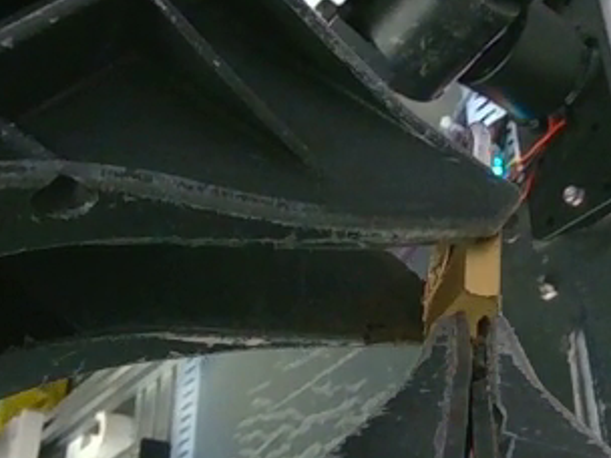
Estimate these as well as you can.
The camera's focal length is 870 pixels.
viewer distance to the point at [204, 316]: 18 cm
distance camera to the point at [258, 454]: 65 cm
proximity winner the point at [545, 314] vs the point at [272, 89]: the point at [272, 89]
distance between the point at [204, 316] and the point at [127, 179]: 5 cm
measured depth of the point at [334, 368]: 60 cm
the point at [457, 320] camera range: 15 cm
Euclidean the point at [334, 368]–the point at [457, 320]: 46 cm
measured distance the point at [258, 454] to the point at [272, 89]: 51 cm
